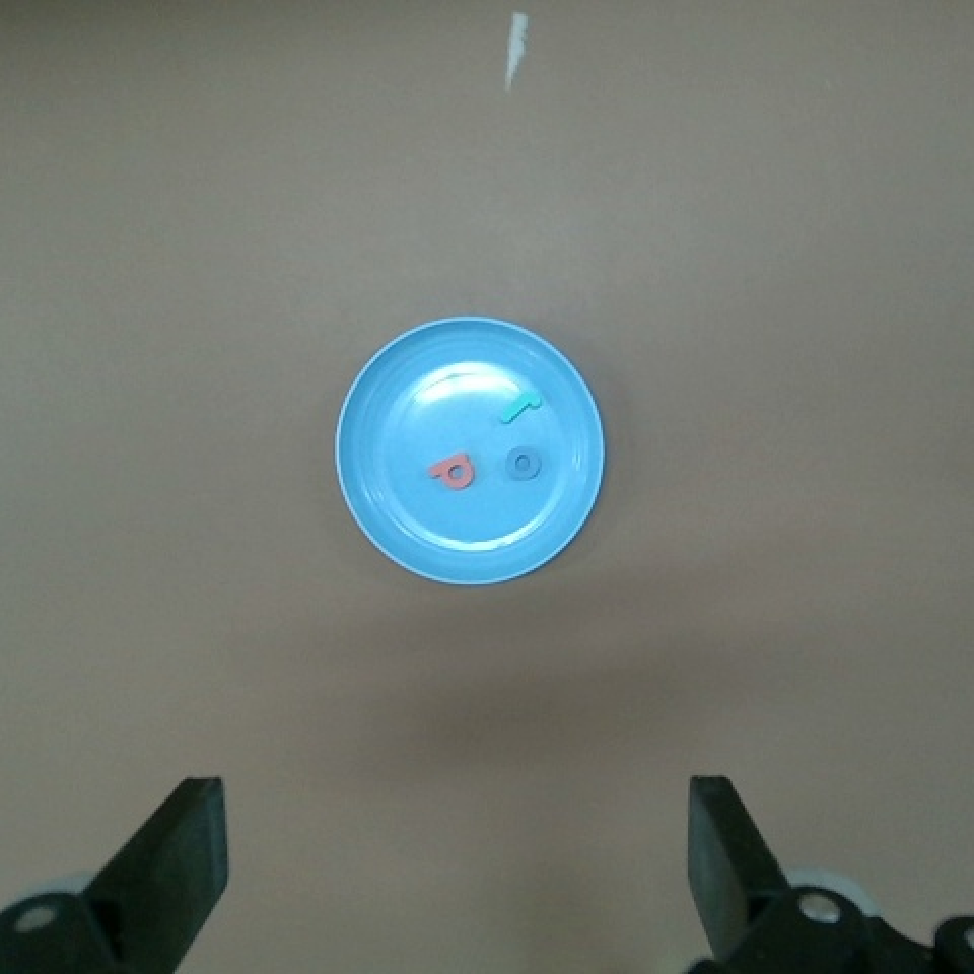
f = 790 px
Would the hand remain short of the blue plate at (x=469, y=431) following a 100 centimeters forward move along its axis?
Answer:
no
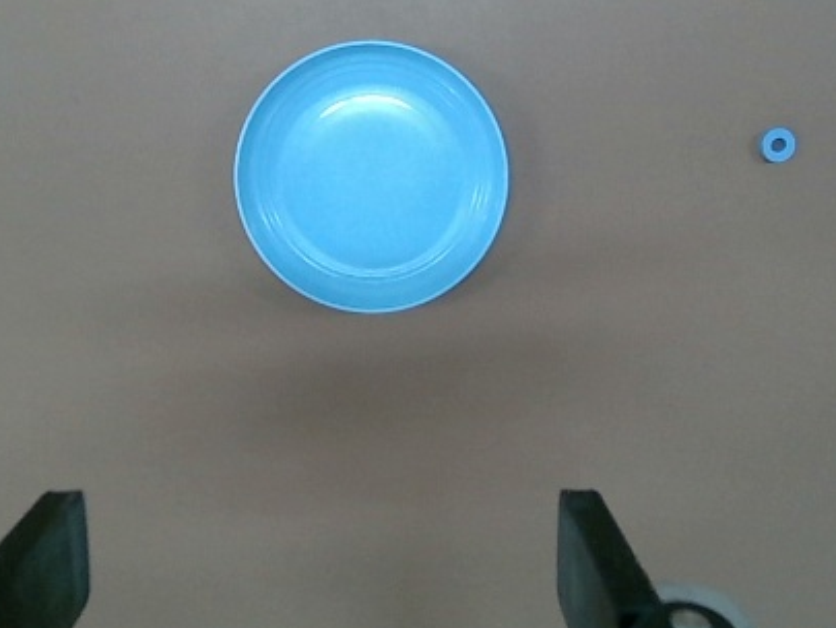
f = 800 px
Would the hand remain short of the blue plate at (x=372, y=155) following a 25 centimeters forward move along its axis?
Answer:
yes
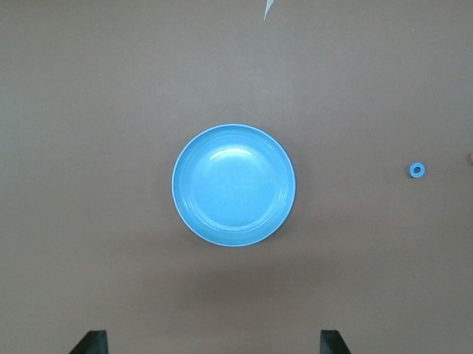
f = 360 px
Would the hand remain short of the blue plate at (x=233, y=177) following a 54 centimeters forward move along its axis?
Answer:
no
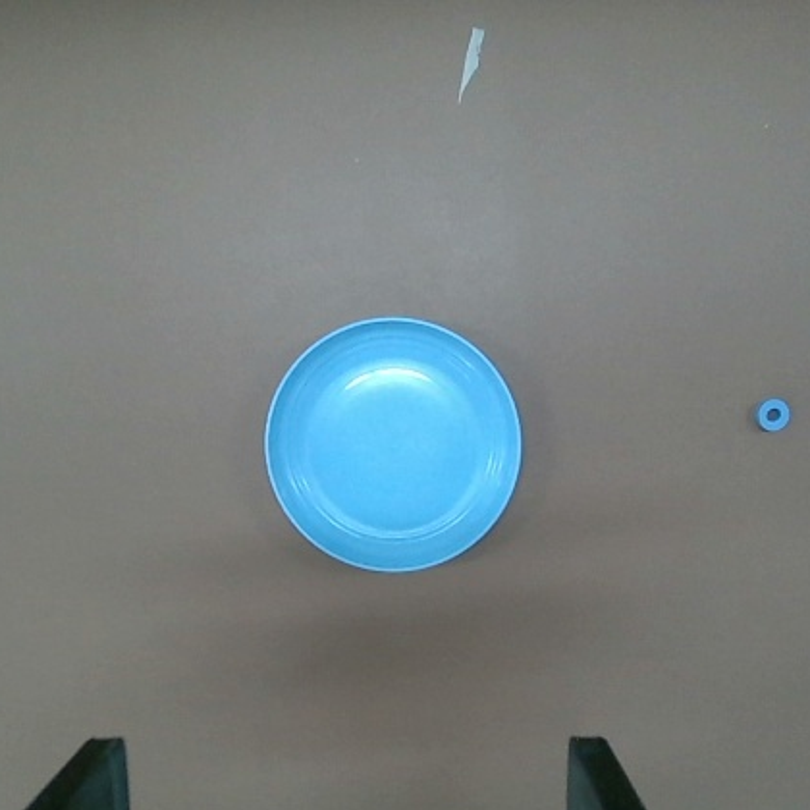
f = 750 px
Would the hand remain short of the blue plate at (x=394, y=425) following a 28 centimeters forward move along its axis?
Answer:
yes
